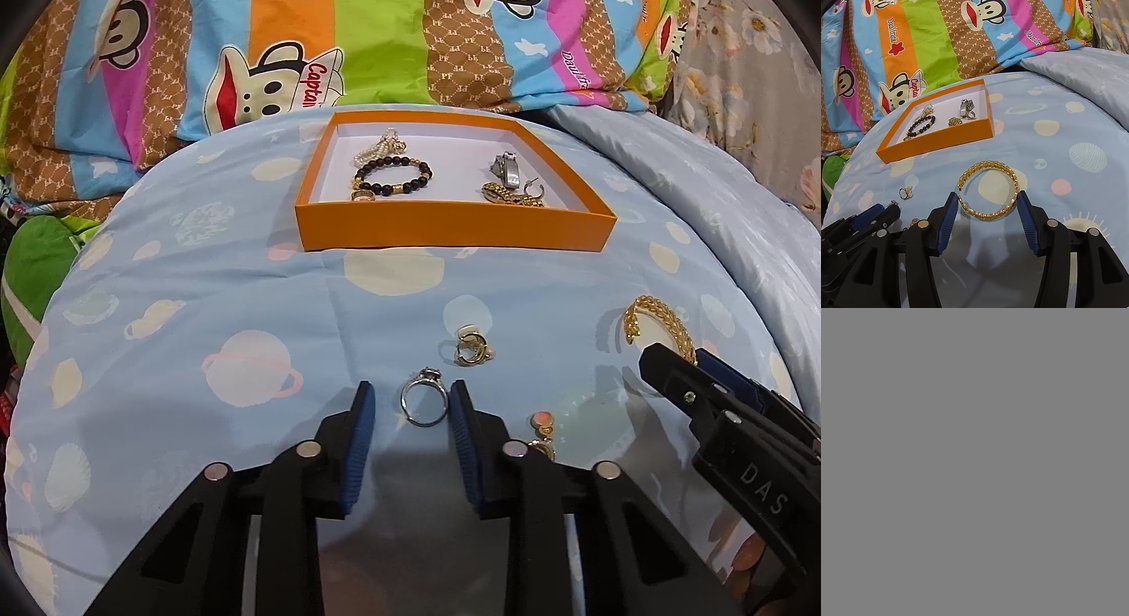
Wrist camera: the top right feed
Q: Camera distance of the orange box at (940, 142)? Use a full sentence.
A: The orange box at (940, 142) lies at roughly 20.8 cm from the camera.
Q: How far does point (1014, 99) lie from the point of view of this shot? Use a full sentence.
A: In this image, the depth of point (1014, 99) is roughly 26.8 cm.
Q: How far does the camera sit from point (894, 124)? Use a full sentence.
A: Point (894, 124) lies at roughly 28.8 cm from the camera.
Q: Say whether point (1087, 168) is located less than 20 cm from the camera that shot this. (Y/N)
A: Y.
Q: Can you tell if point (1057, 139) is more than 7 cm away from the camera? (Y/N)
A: Y.
